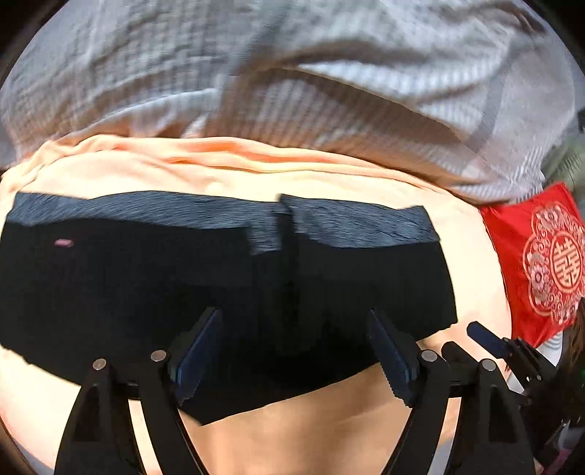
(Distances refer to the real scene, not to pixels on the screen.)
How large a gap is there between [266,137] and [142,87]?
0.533 ft

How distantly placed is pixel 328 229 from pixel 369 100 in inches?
6.07

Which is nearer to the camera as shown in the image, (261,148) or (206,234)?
(206,234)

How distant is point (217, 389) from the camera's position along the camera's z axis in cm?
15.9

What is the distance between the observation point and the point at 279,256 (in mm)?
219

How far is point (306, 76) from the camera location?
178 millimetres

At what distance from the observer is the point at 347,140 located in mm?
257

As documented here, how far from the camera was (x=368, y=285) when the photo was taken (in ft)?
0.761

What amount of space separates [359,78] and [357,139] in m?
0.091

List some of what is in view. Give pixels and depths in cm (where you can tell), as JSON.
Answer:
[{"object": "peach sheet", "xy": [293, 175], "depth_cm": 27.4}, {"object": "crumpled grey striped blanket", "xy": [329, 73], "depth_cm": 16.8}, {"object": "red embroidered cushion", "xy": [541, 263]}, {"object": "grey ribbed waistband", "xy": [347, 223], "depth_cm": 24.5}, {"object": "black pants", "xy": [146, 285], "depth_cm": 16.7}]

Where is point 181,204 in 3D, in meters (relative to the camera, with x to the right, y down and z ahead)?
(-0.108, -0.043, 0.195)

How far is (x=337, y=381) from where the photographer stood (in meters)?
0.193

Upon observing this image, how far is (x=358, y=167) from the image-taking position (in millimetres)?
298

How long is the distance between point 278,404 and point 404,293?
0.185m

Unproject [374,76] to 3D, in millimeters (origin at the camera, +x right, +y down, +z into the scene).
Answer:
(80, -172, 167)

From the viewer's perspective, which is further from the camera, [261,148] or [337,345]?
[261,148]

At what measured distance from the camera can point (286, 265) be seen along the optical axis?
217 millimetres

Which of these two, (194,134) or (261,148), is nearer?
(194,134)
